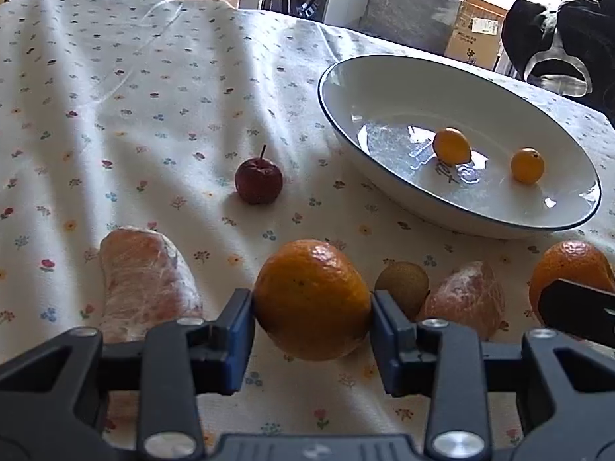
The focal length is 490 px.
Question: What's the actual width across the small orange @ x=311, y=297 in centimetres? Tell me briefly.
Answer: About 3.2 cm.

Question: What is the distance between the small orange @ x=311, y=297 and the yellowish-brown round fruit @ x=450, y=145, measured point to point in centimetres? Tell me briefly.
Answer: ~22.0 cm

